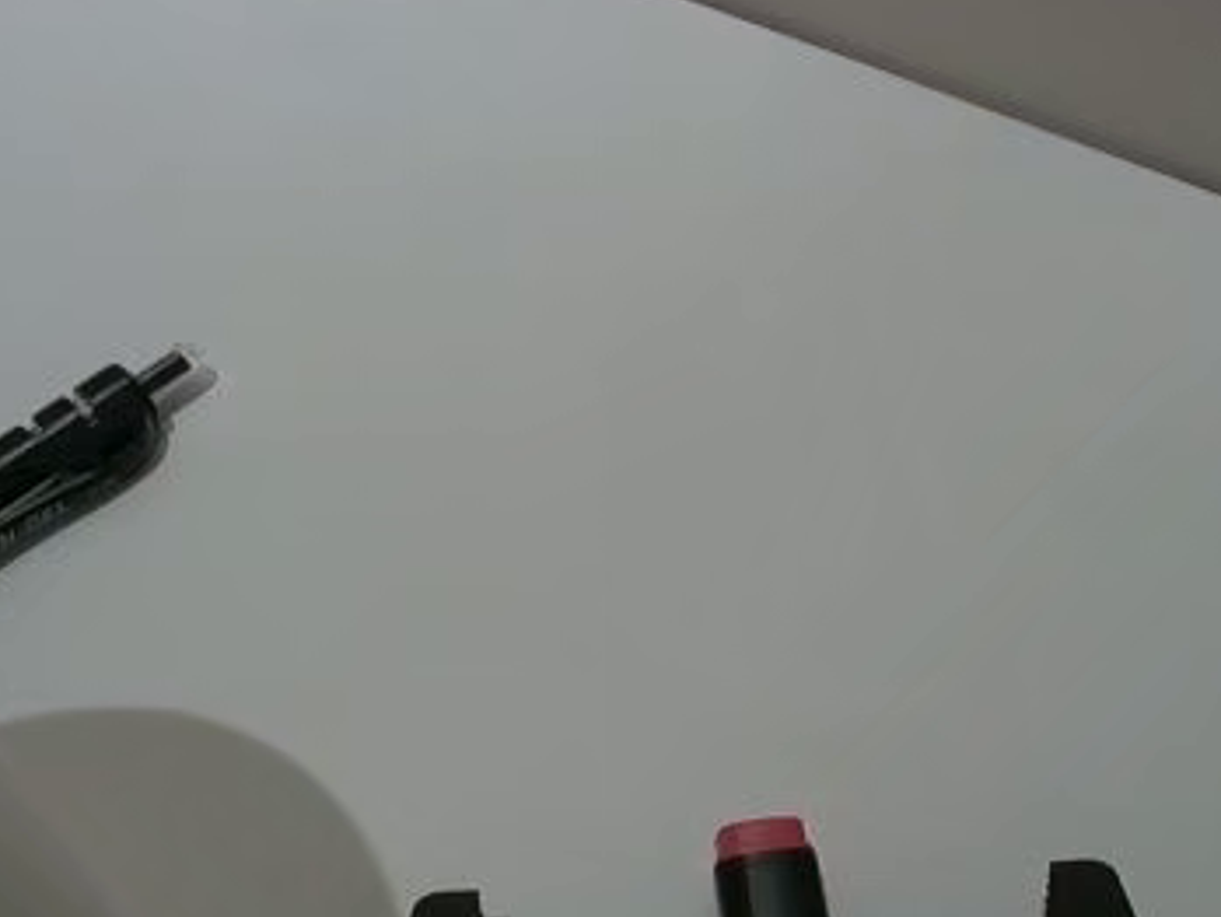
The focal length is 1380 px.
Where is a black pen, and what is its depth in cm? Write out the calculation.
Location: (19, 488)
Edge pixels: (14, 424), (79, 519)
Size in pixels = sqrt((79 - 14)^2 + (519 - 424)^2) = 115 px
Real size ≈ 1.8 cm
Distance from the camera = focal length * real size / size in pixels = 1380 * 1.8 / 115 = 21.6 cm
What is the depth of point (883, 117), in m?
0.273
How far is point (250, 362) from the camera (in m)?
0.242
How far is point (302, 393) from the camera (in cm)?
23.9
